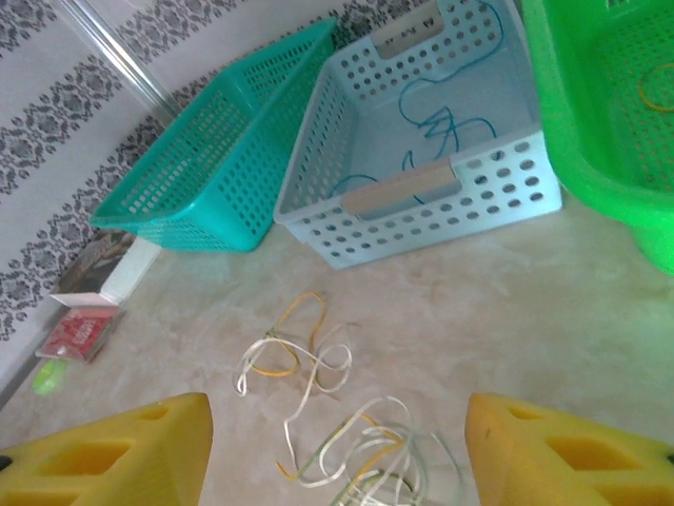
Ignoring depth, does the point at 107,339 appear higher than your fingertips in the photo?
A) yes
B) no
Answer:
A
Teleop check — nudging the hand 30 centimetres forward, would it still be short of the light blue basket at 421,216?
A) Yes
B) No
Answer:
B
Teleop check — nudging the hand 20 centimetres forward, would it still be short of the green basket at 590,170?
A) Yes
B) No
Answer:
B
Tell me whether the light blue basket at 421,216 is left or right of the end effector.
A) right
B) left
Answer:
A
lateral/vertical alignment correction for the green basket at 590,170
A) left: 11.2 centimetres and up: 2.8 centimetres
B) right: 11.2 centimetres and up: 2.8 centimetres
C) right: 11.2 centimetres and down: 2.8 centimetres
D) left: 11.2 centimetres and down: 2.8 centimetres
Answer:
B
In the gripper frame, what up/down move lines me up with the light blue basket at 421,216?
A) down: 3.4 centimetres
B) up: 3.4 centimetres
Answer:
A
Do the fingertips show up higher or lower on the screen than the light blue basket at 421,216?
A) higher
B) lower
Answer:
B
